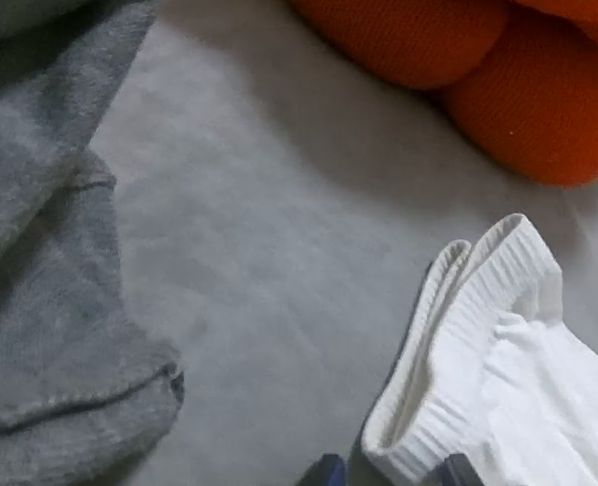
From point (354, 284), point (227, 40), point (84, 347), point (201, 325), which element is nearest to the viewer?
point (84, 347)

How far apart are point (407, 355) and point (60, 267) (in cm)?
11.6

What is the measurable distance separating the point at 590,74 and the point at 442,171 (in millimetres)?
107

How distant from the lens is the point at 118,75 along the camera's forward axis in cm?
11.1

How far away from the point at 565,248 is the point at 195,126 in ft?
0.728

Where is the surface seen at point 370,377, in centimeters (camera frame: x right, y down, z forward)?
(2.3, 4.3, 17.5)

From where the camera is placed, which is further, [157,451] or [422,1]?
[422,1]

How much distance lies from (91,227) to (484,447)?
0.440 ft

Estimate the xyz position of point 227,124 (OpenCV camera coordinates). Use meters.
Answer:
(-0.028, -0.045, 0.208)

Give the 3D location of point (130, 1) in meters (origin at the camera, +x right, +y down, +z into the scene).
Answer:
(-0.038, -0.053, 0.110)

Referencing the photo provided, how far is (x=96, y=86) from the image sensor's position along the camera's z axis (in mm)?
107

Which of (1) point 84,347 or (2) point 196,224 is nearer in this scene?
(1) point 84,347

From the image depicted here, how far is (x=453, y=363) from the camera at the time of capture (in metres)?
0.174

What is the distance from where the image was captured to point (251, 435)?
0.471 feet

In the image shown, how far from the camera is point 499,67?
0.269 m

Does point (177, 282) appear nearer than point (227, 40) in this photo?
Yes

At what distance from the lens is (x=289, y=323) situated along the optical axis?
17.1 centimetres

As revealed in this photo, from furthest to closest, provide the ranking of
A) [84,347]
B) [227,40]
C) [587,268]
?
1. [587,268]
2. [227,40]
3. [84,347]

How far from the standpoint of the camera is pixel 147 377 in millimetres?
109

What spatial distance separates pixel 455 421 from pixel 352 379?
3.5 centimetres

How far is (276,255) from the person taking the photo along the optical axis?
0.604 ft

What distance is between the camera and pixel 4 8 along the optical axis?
8.8 centimetres

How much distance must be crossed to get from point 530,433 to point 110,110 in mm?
189
